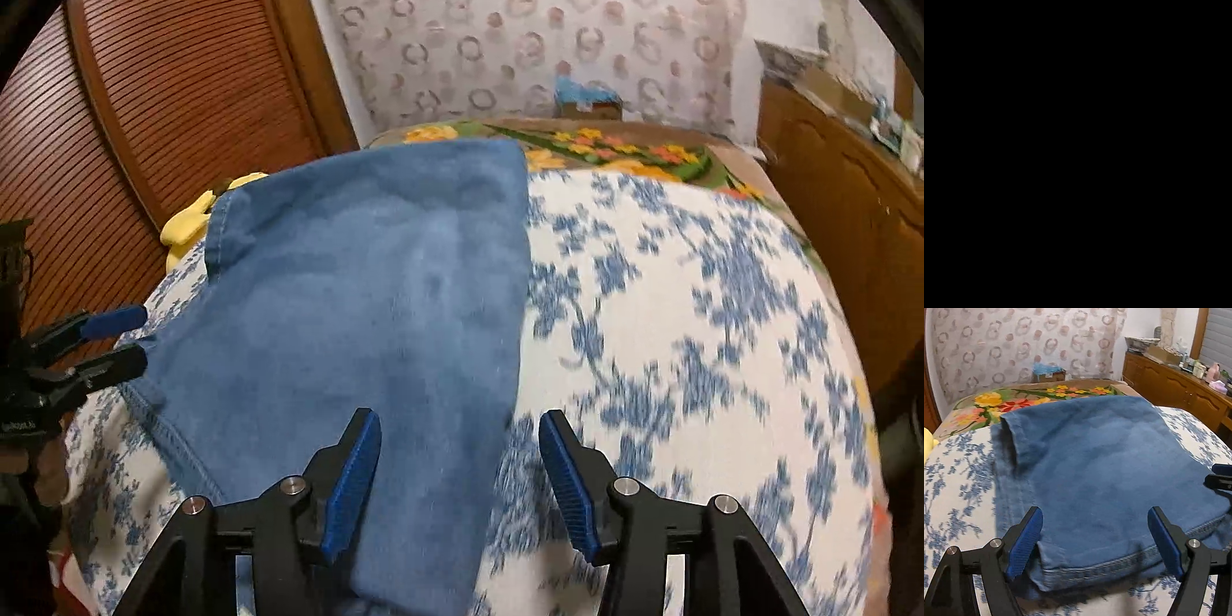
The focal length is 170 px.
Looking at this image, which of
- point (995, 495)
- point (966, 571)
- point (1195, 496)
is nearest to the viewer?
point (966, 571)

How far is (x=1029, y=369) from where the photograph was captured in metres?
1.603

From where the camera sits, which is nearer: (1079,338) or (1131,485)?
(1131,485)

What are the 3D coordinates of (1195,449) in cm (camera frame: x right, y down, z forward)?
(23.3, -2.7, 27.9)

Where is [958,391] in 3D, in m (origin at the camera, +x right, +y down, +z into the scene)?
(-1.389, -0.806, 1.454)

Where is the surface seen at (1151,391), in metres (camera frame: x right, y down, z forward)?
(0.764, -0.754, 1.549)

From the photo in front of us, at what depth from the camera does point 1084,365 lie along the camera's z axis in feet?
5.720

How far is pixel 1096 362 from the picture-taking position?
174.4cm

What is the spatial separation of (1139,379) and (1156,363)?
32.8 cm

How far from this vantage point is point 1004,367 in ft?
4.894

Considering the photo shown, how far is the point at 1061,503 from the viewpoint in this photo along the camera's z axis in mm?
163

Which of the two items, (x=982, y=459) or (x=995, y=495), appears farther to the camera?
(x=982, y=459)

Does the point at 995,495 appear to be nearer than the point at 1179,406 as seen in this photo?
Yes

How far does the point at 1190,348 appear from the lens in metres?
1.206

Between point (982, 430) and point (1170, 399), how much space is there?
1.570m

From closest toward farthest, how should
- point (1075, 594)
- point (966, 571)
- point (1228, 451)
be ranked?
1. point (966, 571)
2. point (1075, 594)
3. point (1228, 451)

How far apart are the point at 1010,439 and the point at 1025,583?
172 mm

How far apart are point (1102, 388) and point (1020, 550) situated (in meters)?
1.311

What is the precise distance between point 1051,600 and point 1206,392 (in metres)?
1.473

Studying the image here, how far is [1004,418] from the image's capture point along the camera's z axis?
19.8 centimetres

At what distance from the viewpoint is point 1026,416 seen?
0.205 metres

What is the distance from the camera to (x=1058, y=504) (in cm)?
16.1

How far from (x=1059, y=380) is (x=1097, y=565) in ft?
5.858
